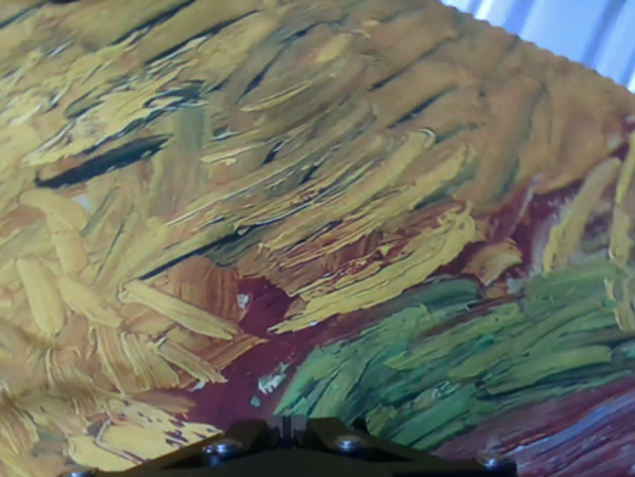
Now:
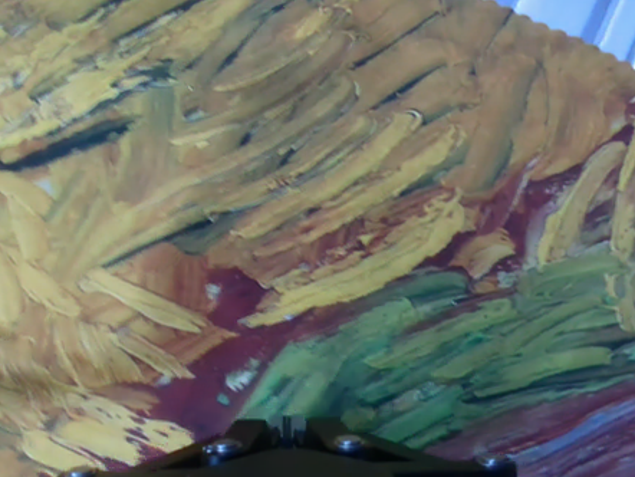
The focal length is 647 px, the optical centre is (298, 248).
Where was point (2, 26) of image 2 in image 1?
[39, 47]
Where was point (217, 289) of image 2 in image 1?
[247, 298]
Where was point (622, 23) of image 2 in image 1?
[618, 48]
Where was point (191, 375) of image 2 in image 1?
[224, 380]
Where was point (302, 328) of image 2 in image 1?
[327, 333]
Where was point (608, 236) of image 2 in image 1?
[606, 244]
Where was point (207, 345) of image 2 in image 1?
[239, 351]
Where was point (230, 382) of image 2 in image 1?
[262, 386]
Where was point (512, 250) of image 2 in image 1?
[519, 258]
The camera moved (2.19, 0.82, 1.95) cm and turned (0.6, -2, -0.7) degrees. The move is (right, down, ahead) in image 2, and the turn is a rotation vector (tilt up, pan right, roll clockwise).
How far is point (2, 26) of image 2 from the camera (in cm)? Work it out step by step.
Match in image 1: (39, 47)
Lens distortion: small
Without the rotation = (39, 47) rotated by (-0.6, 2, 0.7) degrees = (68, 54)
Parallax in x = 68 - 2 = 66 px
Pixels from centre = 68 - 298 = -230 px
Depth = (focal length * move right - pixels from centre * move ahead) / parallax = (647 * 2.19 - (-230) * 1.95) / 66 = (1416.93 - (-448.5)) / 66 = 1865.43 / 66 = 28.3 cm
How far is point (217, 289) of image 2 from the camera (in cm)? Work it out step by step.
Match in image 1: (247, 298)
Lens distortion: small
Without the rotation = (247, 298) rotated by (-0.6, 2, 0.7) degrees = (269, 304)
Parallax in x = 269 - 217 = 52 px
Pixels from centre = 269 - 298 = -29 px
Depth = (focal length * move right - pixels from centre * move ahead) / parallax = (647 * 2.19 - (-29) * 1.95) / 52 = (1416.93 - (-56.55)) / 52 = 1473.48 / 52 = 28.3 cm
